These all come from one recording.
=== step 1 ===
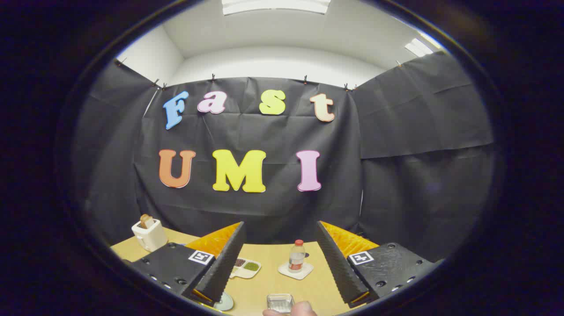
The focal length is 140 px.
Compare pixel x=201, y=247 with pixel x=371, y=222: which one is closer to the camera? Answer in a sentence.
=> In this photo, of pixel x=201, y=247 and pixel x=371, y=222, the one closer to the camera is pixel x=201, y=247.
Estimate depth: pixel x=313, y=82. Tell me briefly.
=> From the lens, pixel x=313, y=82 is about 42.2 inches away.
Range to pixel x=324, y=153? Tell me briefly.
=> The image puts pixel x=324, y=153 at a depth of 37.6 inches.
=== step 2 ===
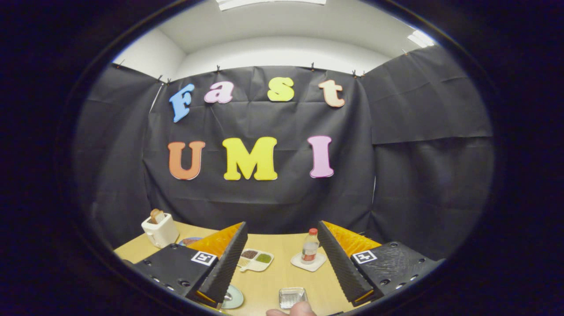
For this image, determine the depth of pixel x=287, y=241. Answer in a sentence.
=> Judging by eye, pixel x=287, y=241 is 25.4 inches from the camera.
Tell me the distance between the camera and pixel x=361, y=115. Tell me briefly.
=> Along the camera's viewing axis, pixel x=361, y=115 is 36.3 inches out.
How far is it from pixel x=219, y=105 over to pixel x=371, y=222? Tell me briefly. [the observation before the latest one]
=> Straight-line distance, pixel x=219, y=105 to pixel x=371, y=222: 56.6 inches.
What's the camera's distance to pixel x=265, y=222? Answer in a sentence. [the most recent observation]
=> From where the picture was taken, pixel x=265, y=222 is about 32.6 inches away.
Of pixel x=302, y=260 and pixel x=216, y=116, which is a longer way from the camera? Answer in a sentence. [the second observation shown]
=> Of the pair pixel x=302, y=260 and pixel x=216, y=116, the one farther out is pixel x=216, y=116.
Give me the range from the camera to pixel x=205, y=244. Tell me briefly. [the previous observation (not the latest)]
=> From the lens, pixel x=205, y=244 is about 3.1 inches away.
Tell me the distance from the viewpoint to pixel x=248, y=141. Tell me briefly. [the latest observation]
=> The distance from the camera to pixel x=248, y=141 is 33.6 inches.
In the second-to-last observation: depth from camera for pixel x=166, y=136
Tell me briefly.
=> The z-distance from the camera to pixel x=166, y=136 is 29.1 inches.
